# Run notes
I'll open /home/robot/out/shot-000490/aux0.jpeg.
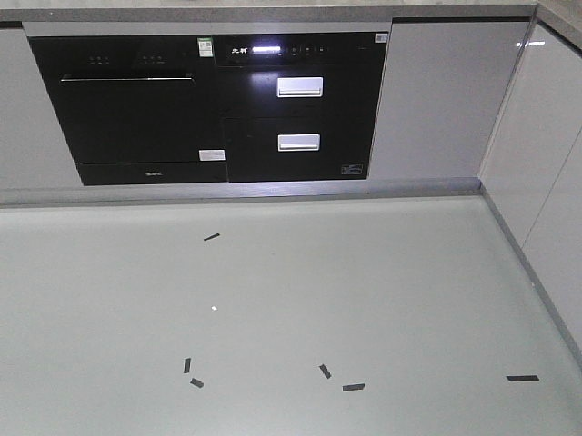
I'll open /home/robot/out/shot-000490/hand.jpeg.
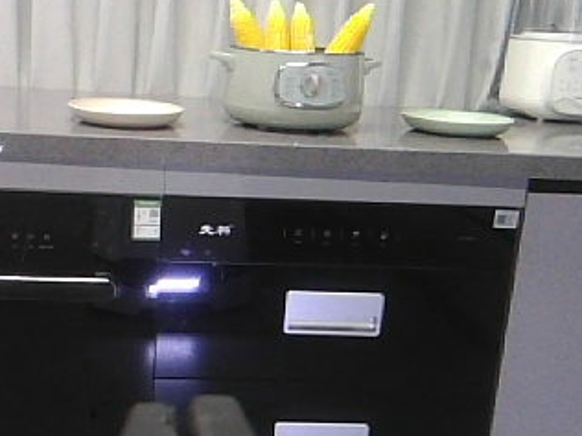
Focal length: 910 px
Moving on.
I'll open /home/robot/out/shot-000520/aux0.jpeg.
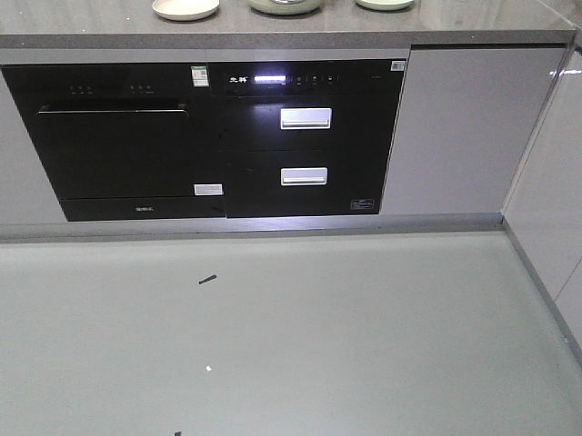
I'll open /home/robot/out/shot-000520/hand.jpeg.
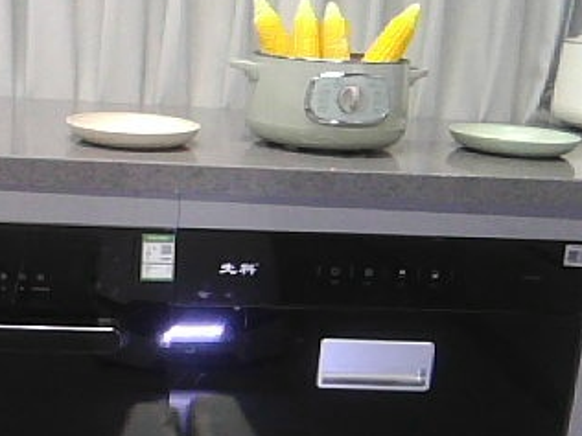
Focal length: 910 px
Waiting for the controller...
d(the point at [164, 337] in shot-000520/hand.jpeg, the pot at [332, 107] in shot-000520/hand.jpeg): 0.39 m
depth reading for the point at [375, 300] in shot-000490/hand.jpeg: 1.53 m
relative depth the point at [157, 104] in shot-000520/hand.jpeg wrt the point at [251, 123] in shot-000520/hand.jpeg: 0.40 m
